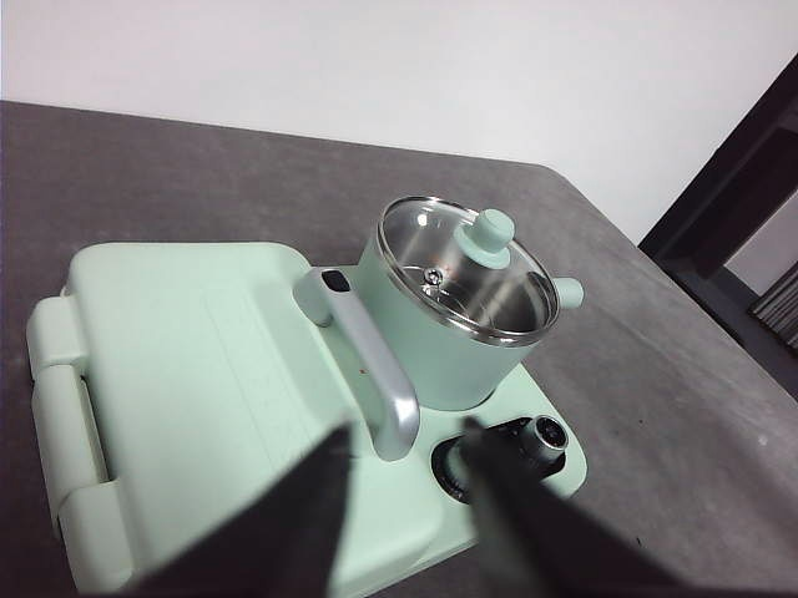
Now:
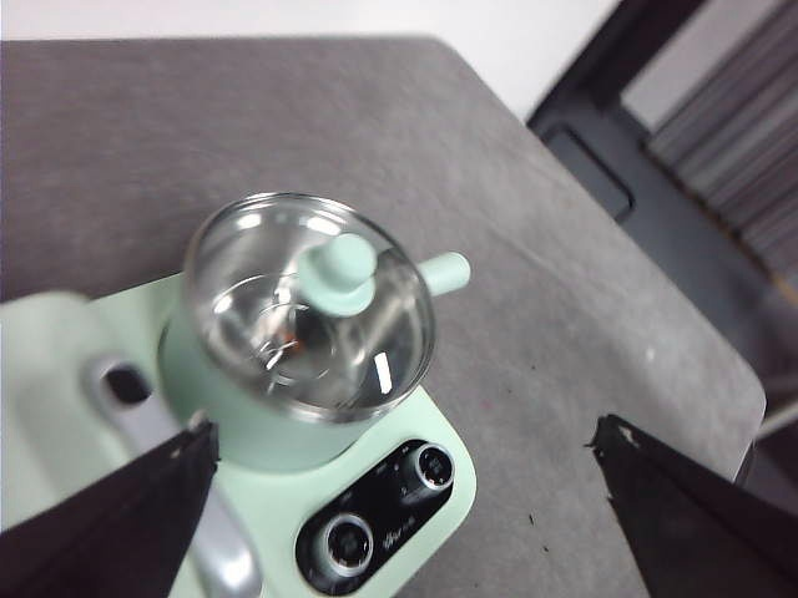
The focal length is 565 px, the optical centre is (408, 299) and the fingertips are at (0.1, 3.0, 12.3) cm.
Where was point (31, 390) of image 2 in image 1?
[265, 288]
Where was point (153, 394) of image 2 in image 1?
[353, 292]
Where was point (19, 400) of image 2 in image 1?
[258, 292]
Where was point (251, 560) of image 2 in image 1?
[415, 405]
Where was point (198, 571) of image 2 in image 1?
[370, 418]
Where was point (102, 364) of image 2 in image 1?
[319, 270]
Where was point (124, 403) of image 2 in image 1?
[333, 290]
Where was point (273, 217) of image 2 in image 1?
[434, 222]
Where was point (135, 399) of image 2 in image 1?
[341, 290]
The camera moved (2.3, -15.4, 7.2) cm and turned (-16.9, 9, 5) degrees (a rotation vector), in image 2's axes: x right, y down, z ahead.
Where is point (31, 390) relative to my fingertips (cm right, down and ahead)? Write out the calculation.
In image 1: (265, 288)
Lens distortion: small
Corrected for the turn = (265, 288) rotated by (16.9, -9, -5) degrees = (147, 128)
Parallax in y = 128 − 390 = -262 px
Pixels from centre = 128 − 299 = -171 px
Depth = (focal length × move down − pixels from centre × move ahead) ÷ parallax = (565 × (-15.4) − (-171) × 7.2) ÷ (-262) = (-8701 − (-1231.2)) ÷ (-262) = -7469.8 ÷ (-262) = 28.5 cm
Right of the camera = (x − centre x) × depth ÷ focal length = (31 − 408) × 28.5 ÷ 565 = -19.0 cm
Down from the camera = (y − centre y) × depth ÷ focal length = (390 − 299) × 28.5 ÷ 565 = 4.6 cm
From the fingertips = (right, down, depth) − fingertips = (-19.0, 4.6, 28.5) − (0.1, 3.0, 12.3) = (-19.1, 1.6, 16.2) cm
Between the fingers? no
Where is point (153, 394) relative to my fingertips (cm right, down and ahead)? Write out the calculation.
In image 1: (353, 292)
Lens distortion: small
Corrected for the turn = (353, 292) rotated by (16.9, -9, -5) degrees = (248, 126)
Parallax in y = 126 − 394 = -268 px
Pixels from centre = 126 − 299 = -173 px
Depth = (focal length × move down − pixels from centre × move ahead) ÷ parallax = (565 × (-15.4) − (-173) × 7.2) ÷ (-268) = (-8701 − (-1245.6)) ÷ (-268) = -7455.4 ÷ (-268) = 27.8 cm
Right of the camera ≈ -12.4 cm
Down from the camera ≈ 4.6 cm
From the fingertips = (right, down, depth) − fingertips = (-12.4, 4.6, 27.8) − (0.1, 3.0, 12.3) = (-12.5, 1.6, 15.5) cm
Between the fingers? no
